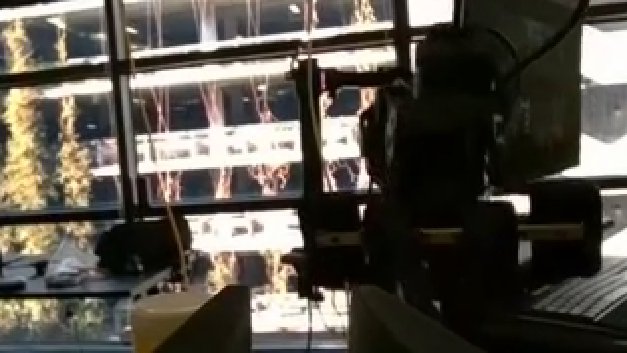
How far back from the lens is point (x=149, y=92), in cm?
325.1

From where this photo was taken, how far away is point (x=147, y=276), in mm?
2224

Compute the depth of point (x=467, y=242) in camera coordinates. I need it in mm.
397

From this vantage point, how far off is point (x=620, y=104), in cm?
308.8

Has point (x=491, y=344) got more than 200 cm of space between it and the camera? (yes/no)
No

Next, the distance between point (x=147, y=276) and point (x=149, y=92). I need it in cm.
132.1

